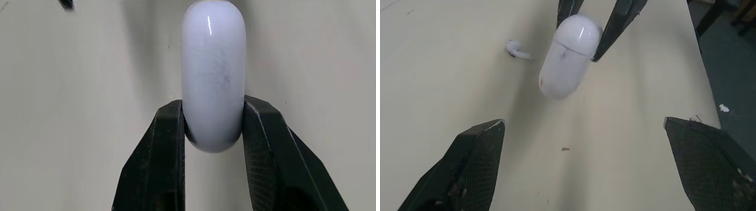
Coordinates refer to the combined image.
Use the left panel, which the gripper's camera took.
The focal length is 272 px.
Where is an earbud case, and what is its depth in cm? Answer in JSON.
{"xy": [213, 72], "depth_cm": 7.7}
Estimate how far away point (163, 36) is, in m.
0.194
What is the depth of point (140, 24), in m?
0.196
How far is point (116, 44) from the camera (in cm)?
19.2
